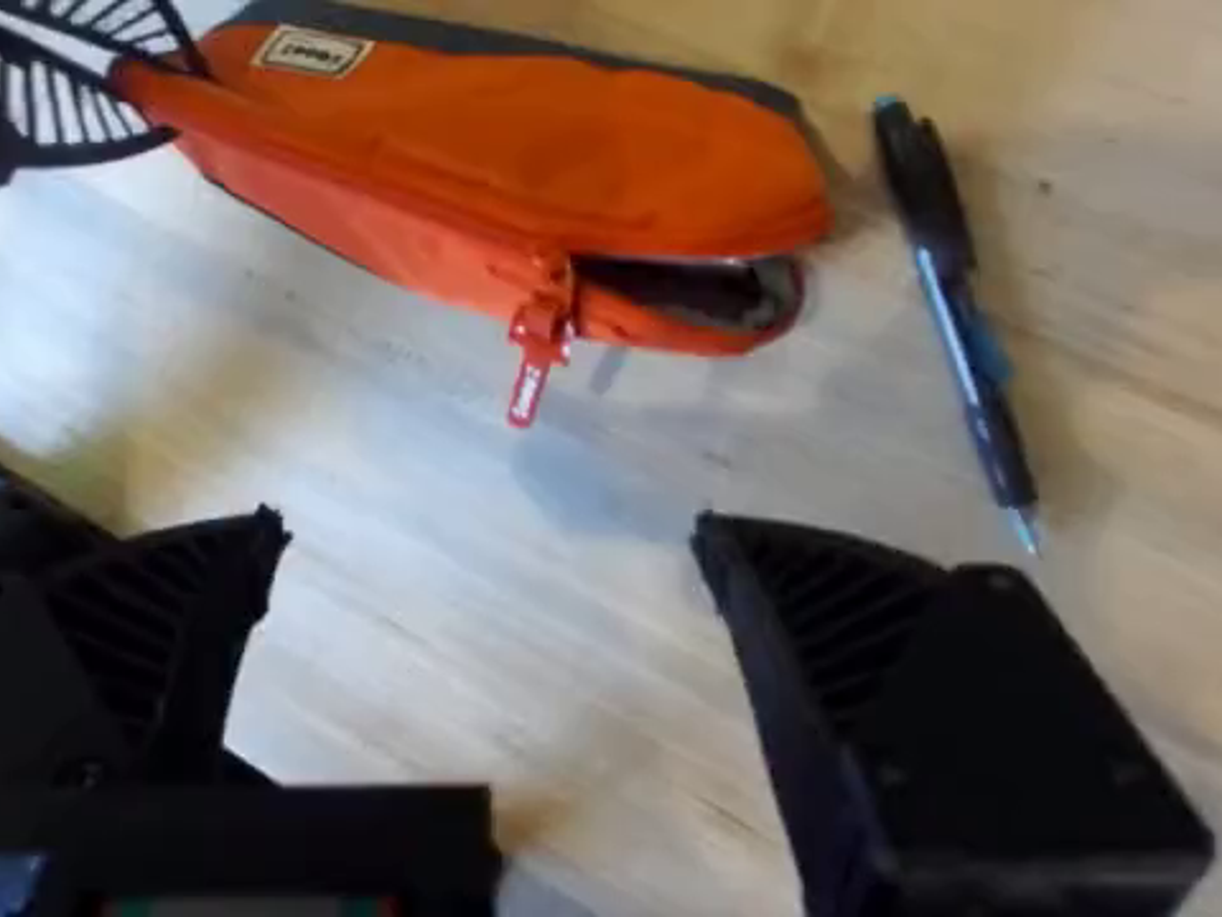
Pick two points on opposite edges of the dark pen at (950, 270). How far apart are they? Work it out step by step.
True size ≈ 14.1 cm
Edges: (893, 98), (1035, 526)
Apparent size = √((1035 − 893)² + (526 − 98)²) = 451 px
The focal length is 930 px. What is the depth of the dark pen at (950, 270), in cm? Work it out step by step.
Depth = focal length × true size / apparent size = 930 × 14.1 / 451 = 29.1 cm
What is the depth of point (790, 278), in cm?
27.4
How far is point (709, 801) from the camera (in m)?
0.364
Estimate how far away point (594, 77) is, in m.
0.271
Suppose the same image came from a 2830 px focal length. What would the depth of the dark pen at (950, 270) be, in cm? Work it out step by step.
Depth = focal length × true size / apparent size = 2830 × 14.1 / 451 = 88.5 cm
